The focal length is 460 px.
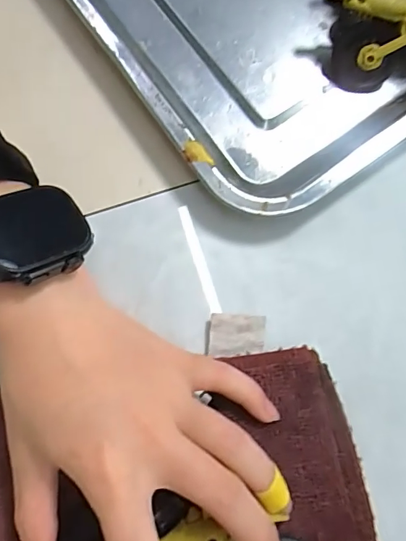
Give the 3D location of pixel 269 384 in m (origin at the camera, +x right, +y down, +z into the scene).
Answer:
(0.032, 0.054, 0.245)

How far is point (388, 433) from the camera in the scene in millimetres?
259

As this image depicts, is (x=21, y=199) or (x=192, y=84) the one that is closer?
(x=21, y=199)

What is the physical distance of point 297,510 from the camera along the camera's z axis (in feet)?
0.79

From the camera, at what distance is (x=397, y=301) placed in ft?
0.85

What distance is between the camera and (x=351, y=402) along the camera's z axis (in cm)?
26.2

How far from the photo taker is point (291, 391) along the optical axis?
0.799 ft

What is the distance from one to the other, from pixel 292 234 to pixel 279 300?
0.123 feet

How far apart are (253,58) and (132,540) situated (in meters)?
0.25

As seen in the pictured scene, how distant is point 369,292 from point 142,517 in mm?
153

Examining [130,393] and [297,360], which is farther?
[297,360]

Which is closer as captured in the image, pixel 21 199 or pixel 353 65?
pixel 21 199

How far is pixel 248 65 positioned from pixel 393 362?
0.19m

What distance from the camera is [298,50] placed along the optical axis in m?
0.27

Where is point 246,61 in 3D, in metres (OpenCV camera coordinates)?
(0.028, -0.133, 0.273)

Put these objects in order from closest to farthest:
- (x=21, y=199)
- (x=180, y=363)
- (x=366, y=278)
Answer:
(x=21, y=199) < (x=180, y=363) < (x=366, y=278)

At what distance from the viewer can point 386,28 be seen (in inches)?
9.86

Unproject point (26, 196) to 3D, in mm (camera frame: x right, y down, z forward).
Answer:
(-83, -36, 209)

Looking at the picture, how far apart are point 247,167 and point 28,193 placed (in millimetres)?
125

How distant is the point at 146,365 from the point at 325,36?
0.748 ft

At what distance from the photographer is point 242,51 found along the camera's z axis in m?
0.27

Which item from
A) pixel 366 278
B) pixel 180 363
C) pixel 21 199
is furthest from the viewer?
pixel 366 278

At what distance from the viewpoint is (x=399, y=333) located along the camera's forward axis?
0.26 meters
